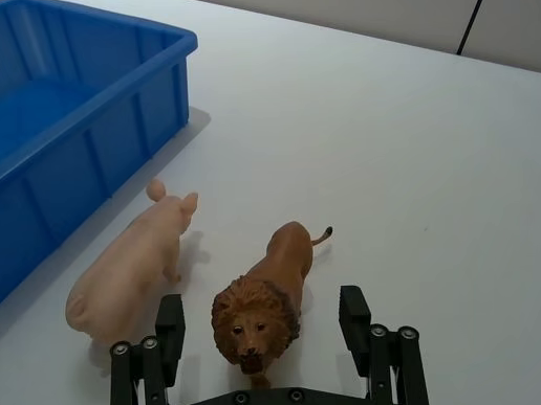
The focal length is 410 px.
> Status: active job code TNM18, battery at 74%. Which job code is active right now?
TNM18
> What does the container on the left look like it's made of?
It looks like it's made of plastic.
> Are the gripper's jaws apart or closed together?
Apart, in an open position.
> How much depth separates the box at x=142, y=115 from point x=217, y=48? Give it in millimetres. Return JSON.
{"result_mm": 169}
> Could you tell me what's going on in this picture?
A toy pig and a toy lion are on a white surface beside a blue bin. The black jaws of a gripper are at the bottom of the view, on either side of the lion's head.
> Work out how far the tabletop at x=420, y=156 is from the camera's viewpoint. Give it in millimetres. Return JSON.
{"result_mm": 324}
